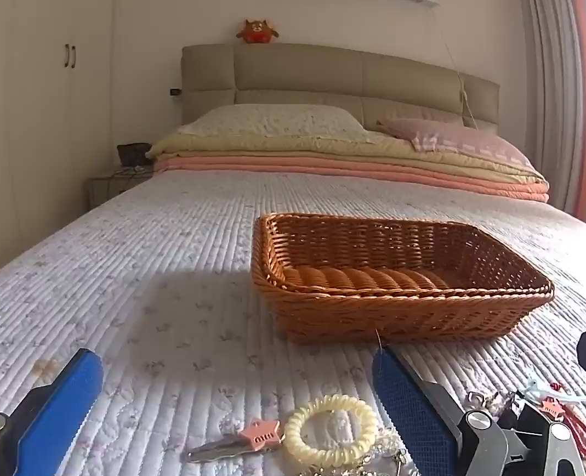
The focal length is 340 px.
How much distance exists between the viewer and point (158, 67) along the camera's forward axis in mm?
1703

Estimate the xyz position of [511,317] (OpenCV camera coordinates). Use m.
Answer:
(0.203, 0.067, 0.255)

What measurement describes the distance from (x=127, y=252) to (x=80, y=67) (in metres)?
1.580

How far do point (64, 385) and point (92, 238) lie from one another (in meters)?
0.452

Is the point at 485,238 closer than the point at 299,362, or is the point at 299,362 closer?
the point at 299,362

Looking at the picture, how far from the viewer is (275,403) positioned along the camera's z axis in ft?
0.655

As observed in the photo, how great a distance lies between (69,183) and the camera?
4.578 feet

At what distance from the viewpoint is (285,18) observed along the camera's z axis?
1.659 m

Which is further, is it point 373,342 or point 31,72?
point 31,72

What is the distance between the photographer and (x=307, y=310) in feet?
0.746

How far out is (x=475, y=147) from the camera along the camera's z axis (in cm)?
125.4

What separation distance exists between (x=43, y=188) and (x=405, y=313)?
1538mm

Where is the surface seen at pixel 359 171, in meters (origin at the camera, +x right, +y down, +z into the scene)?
(0.243, -0.239, 1.191)

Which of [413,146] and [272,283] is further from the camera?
[413,146]

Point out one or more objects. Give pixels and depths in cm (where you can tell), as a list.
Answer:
- pink star tag (262, 435): 16.2 cm
- quilt (129, 278): 34.0 cm
- cream coil hair tie (330, 429)

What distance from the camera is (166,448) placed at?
0.503ft

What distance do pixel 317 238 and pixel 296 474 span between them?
26.9cm

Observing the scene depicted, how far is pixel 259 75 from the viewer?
5.302 feet
